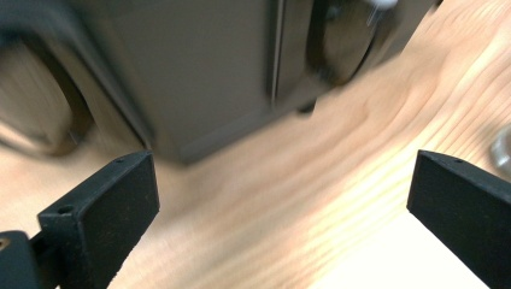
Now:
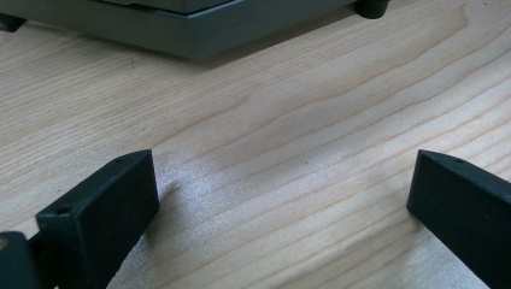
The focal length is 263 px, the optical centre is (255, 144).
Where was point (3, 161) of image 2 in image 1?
hidden
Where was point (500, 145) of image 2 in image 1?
hidden
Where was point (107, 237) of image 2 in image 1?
on the gripper
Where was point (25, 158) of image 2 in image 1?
hidden
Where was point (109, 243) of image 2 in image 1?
on the gripper
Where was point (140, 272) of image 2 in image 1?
out of view
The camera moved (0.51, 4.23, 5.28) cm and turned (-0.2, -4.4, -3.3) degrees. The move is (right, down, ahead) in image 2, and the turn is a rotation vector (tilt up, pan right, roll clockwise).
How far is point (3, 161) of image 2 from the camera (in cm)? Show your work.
Same point in image 1: hidden, so can't triangulate
Estimated depth ≈ 14.2 cm
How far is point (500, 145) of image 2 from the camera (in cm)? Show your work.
Same point in image 1: hidden, so can't triangulate
Estimated depth ≈ 14.4 cm
